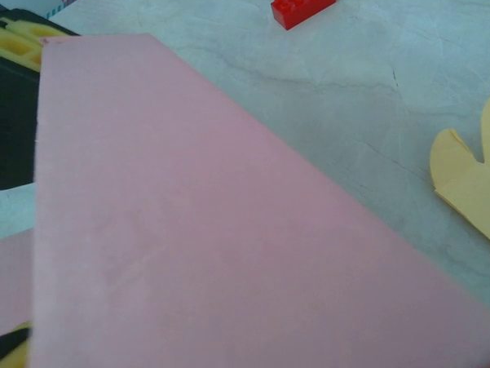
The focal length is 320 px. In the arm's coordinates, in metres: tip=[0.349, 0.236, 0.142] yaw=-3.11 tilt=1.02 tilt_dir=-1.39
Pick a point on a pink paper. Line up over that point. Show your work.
Pink paper: at (17, 246)
Where the gripper would land: (312, 333)
Error right in the image: about -0.274 m
Error up in the image: about 0.084 m
Image right, in the arm's axes = (cos(yaw), sin(yaw)) = (cos(-3.11), sin(-3.11)) = (-1.000, -0.032)
Image up, in the arm's axes = (-sin(yaw), cos(yaw)) = (0.032, -1.000)
Move = error right * image right + error up * image up = -0.274 * (-1.000, -0.032) + 0.084 * (0.032, -1.000) = (0.277, -0.075) m
Goal = tip + move = (0.349, 0.236) + (0.277, -0.075) = (0.626, 0.161) m
Length of the move = sqrt(0.277^2 + (-0.075)^2) = 0.287 m
Lined up to begin with (within 0.02 m)? 0.287 >= 0.02, so no
